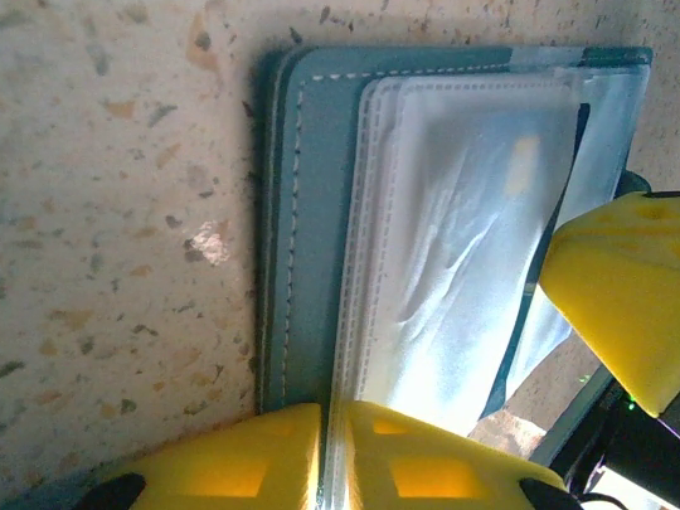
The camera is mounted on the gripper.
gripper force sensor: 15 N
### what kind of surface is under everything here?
It's a pale, speckled surface that looks like terrazzo or stone.

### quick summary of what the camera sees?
Yellow gripper fingers are at a blue-green stitched holder with clear plastic sleeves, lying on a speckled surface.

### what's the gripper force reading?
15 N

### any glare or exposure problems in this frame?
Yes, there's strong glare washing out part of the clear plastic sleeve.

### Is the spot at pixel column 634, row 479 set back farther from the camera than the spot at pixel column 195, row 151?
Yep

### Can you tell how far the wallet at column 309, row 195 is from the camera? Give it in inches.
2.7in

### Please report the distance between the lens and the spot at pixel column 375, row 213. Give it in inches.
3.0in

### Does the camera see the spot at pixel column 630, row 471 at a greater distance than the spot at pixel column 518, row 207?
Yep

